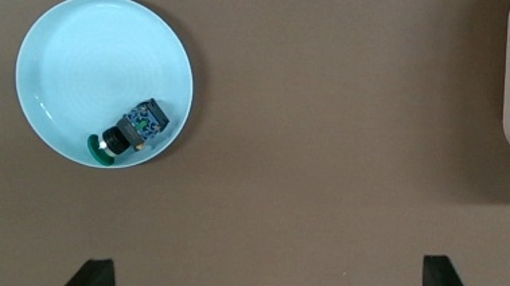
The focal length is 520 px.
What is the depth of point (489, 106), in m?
0.562
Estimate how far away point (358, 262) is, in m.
0.594
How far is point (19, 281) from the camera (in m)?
0.604
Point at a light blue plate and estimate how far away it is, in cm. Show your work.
Position in the image: (100, 54)
Opposite edges: (16, 81), (191, 81)
Apparent size = 191 - 16 = 175 px
Physical size ≈ 18.4 cm
Distance from the camera = focal length * physical size / apparent size = 520 * 18.4 / 175 = 54.7 cm
